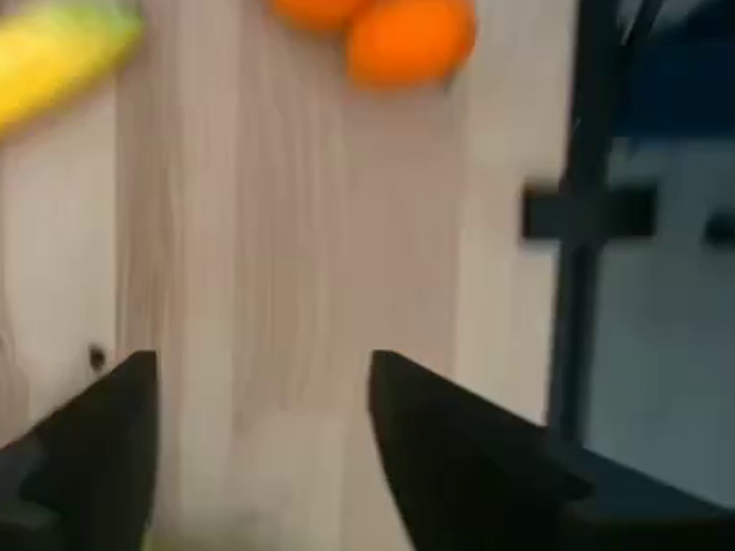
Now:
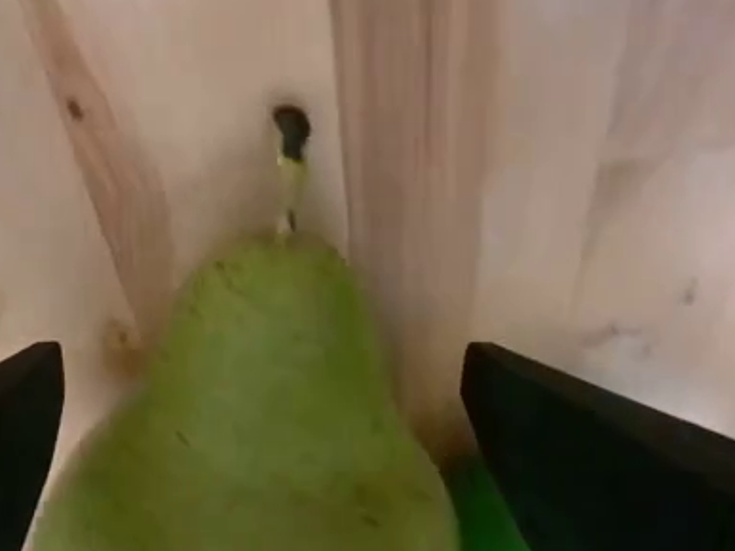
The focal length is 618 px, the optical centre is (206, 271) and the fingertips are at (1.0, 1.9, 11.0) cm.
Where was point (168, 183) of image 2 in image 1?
[33, 382]
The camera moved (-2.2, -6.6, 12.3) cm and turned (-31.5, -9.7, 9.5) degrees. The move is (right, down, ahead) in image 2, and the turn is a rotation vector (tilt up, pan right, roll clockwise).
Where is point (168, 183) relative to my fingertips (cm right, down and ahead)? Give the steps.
In image 1: (33, 382)
Lens distortion: small
Corrected for the turn = (33, 382) rotated by (31.5, 9.7, -9.5) degrees = (130, 52)
Shift in y = 52 - 183 = -131 px
Pixels from centre = 52 - 271 = -219 px
Depth = (focal length * move down - pixels from centre * move ahead) / shift = (618 * (-6.6) - (-219) * 12.3) / (-131) = (-4078.8 - (-2693.7)) / (-131) = -1385.1 / (-131) = 10.6 cm
Right of the camera = (x - centre x) * depth / focal length = (168 - 206) * 10.6 / 618 = -0.7 cm
Down from the camera = (y - centre y) * depth / focal length = (183 - 271) * 10.6 / 618 = -1.5 cm
From the fingertips = (right, down, depth) - fingertips = (-0.7, -1.5, 10.6) - (1.0, 1.9, 11.0) = (-1.7, -3.4, -0.4) cm
Between the fingers? no
